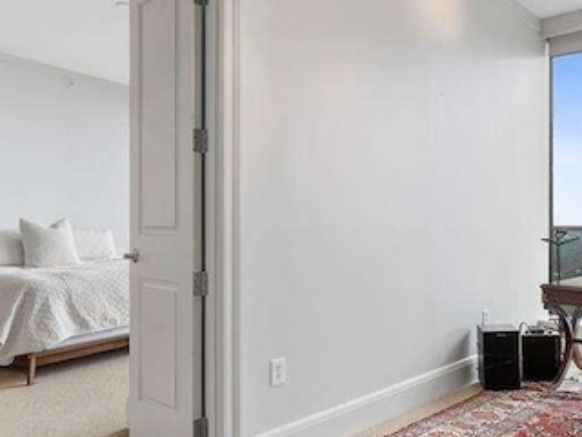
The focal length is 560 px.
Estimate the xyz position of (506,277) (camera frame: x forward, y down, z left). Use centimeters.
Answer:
(391, 44, -160)

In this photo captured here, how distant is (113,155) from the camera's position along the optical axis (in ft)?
23.3

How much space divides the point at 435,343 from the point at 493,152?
57.1 inches

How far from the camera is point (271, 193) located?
2524mm

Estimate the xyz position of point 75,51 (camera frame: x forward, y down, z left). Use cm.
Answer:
(598, -164, 206)

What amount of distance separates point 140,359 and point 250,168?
42.0 inches

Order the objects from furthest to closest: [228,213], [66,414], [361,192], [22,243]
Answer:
1. [22,243]
2. [66,414]
3. [361,192]
4. [228,213]

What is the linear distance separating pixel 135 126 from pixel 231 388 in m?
1.31

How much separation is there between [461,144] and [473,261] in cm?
79

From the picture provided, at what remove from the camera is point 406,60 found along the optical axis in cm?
316

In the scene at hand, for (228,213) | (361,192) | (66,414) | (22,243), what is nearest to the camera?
(228,213)

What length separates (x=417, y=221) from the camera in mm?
3207

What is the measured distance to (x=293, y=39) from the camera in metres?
2.60

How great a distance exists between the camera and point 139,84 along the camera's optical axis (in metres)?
2.79

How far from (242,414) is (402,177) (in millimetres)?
1526

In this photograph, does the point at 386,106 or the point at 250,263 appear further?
the point at 386,106

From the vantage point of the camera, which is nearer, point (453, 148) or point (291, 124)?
point (291, 124)

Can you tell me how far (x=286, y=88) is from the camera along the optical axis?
258cm

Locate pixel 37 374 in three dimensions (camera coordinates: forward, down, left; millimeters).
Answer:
(4368, 1108, 1753)

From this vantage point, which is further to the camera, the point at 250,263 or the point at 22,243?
the point at 22,243

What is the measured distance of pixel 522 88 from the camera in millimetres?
4127

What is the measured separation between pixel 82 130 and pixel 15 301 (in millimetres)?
3014

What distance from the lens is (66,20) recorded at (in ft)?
16.6
